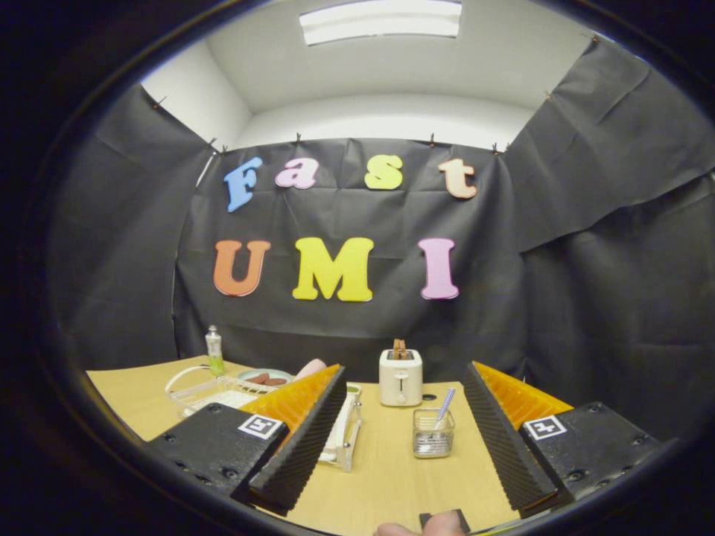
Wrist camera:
**depth of the shallow dish located at (264,378)**
approx. 73.0 centimetres

**Which is further into the scene, point (566,182) or point (412,224)?**
point (412,224)

**Can you tell how far the spoon located at (444,409) is from the camera?**
approx. 35.1 centimetres

**What distance separates the small bottle located at (214,350) from the camera?**
approx. 71.1 centimetres

**Please report the distance between the lens and point (290,278).**
approx. 103.5 centimetres

**what depth is point (503,138) at**
approx. 117.8 centimetres

**Any idea how far the small bottle located at (214,350) is from the spoon located at (444,409)?**
approx. 77.8 centimetres

